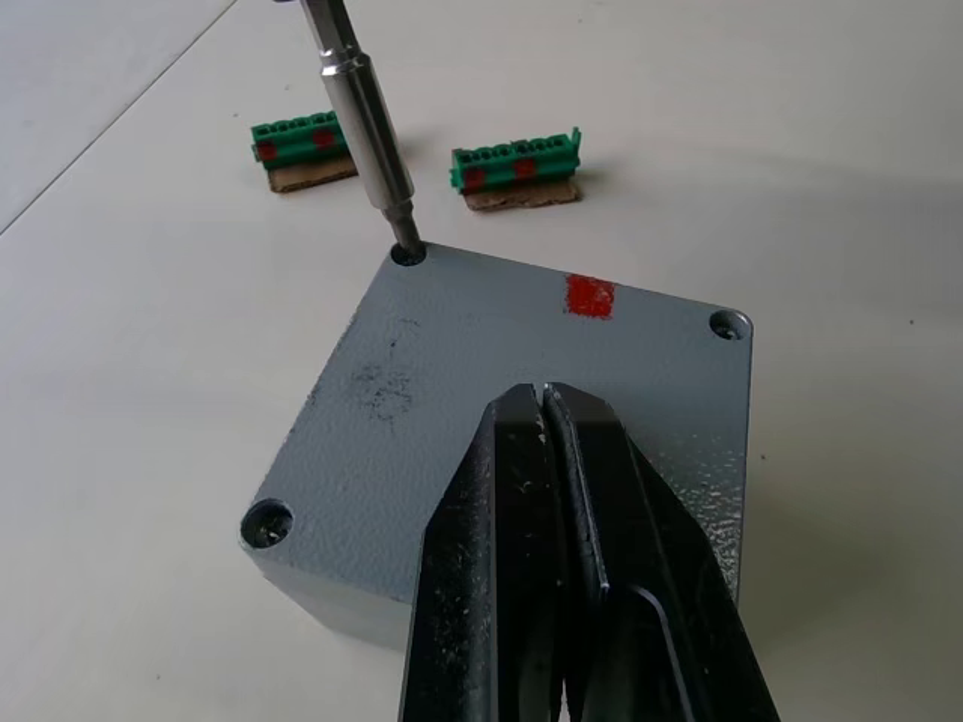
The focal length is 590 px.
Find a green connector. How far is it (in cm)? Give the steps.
Pixel: (539, 158)
Endpoints: (450, 174), (578, 151)
Span in the image = √((578 - 450)² + (174 - 151)²) = 130 px
Real span ≈ 4.6 cm
Distance = focal length · real span / span in the image = 590 · 4.6 / 130 = 20.9 cm
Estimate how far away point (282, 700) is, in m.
0.12
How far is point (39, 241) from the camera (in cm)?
19.1
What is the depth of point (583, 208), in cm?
21.1
